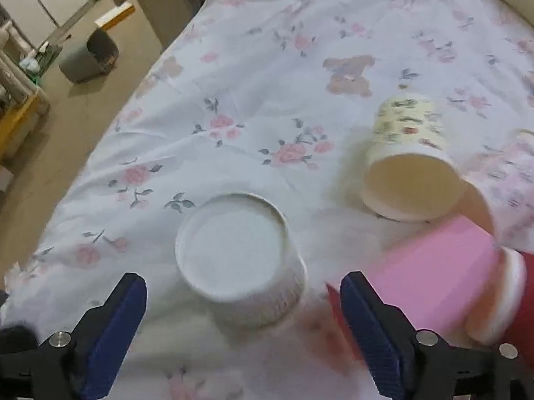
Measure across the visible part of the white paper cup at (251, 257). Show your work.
Real span ≈ 4.9 cm
Edges: (186, 284), (291, 241)
Apparent span = √((291 - 186)² + (284 - 241)²) = 113 px
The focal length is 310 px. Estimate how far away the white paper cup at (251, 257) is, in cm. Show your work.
Depth = focal length · real span / apparent span = 310 · 4.9 / 113 = 13.4 cm
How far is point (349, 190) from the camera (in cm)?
21.8
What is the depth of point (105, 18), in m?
1.61
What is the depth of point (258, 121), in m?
0.27
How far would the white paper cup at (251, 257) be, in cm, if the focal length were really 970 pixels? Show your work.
Depth = focal length · real span / apparent span = 970 · 4.9 / 113 = 42.1 cm
